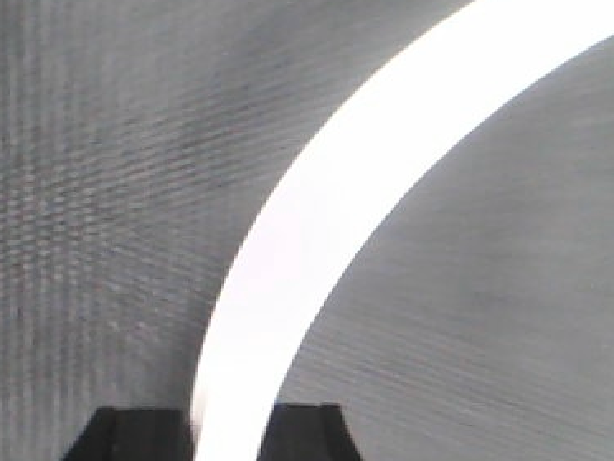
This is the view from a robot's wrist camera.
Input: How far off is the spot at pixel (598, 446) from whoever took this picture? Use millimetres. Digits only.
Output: 181
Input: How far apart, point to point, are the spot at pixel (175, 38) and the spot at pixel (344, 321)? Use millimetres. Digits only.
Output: 61
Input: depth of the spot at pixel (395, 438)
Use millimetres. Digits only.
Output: 164
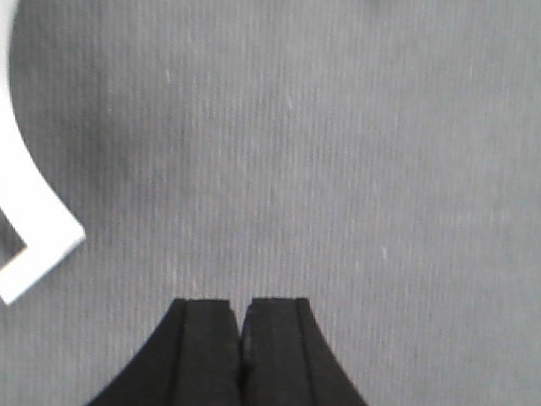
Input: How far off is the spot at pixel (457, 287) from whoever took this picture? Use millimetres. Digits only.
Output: 224
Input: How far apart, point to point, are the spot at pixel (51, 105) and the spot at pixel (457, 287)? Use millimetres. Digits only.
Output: 173
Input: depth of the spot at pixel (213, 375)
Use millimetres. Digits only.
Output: 83
